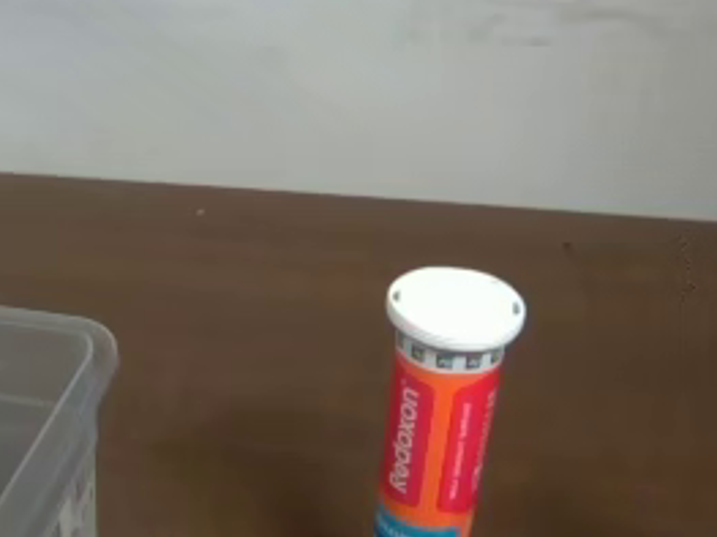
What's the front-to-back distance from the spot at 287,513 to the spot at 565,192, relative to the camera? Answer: 26.6 centimeters
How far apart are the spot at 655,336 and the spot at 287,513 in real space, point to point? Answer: 23.8 centimeters
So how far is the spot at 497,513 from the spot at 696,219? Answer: 33.6 centimeters
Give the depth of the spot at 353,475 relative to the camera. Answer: 36.9 centimeters
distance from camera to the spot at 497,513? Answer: 35.9 centimeters
